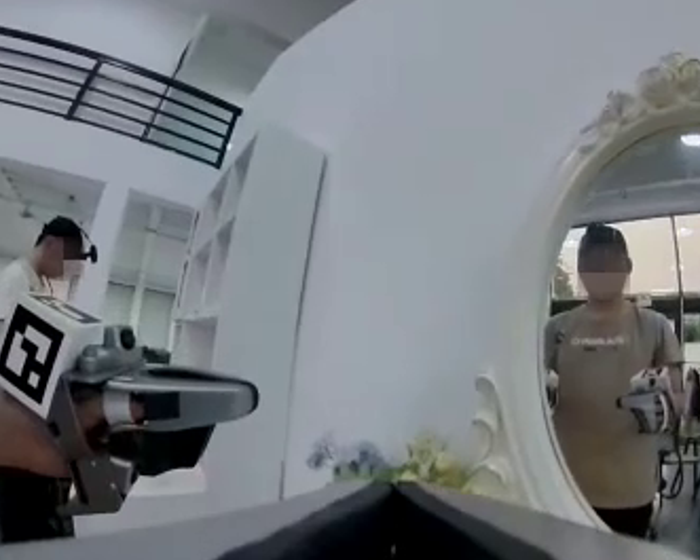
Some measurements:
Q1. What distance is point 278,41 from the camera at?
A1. 4093 millimeters

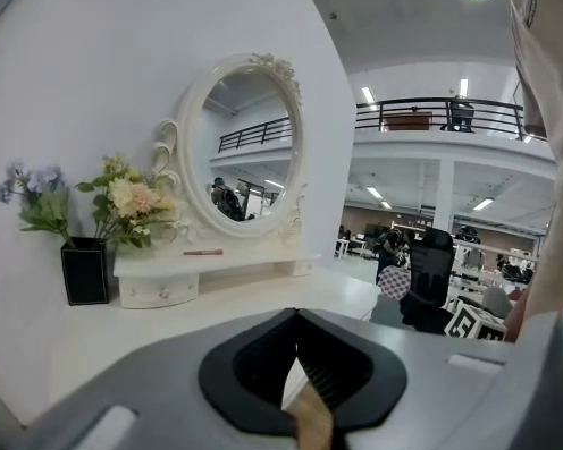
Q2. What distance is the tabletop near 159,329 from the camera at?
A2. 262 millimeters

